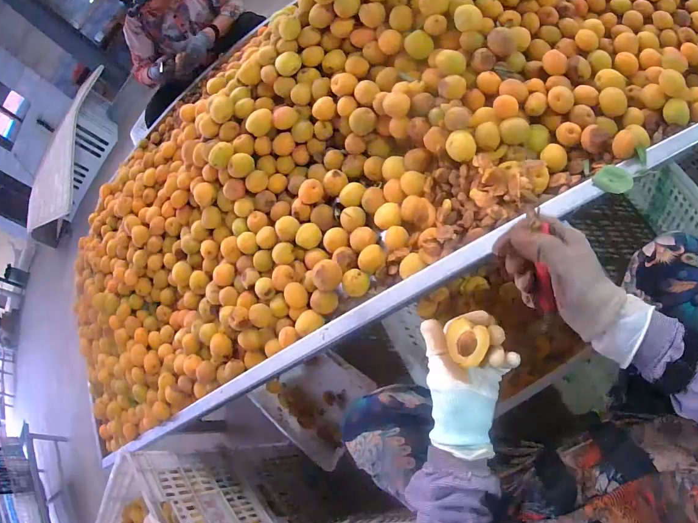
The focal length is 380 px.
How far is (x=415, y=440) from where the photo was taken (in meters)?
0.402

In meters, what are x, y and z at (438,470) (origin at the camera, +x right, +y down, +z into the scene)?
(0.075, 0.199, 0.309)

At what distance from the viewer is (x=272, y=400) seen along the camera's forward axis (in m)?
1.066

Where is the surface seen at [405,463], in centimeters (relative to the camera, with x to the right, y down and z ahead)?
(5.4, 23.6, 39.0)

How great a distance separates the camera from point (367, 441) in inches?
15.76

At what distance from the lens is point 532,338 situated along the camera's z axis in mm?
594

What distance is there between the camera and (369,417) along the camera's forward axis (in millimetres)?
412

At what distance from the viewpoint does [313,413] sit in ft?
3.200

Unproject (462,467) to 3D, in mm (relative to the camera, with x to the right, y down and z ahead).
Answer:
(98, 198, 306)

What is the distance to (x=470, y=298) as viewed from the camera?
0.741 m

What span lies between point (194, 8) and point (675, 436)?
1680 millimetres

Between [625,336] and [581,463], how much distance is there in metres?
0.159

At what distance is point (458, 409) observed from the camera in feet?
1.065

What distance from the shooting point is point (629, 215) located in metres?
0.694

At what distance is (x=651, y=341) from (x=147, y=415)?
83.3cm
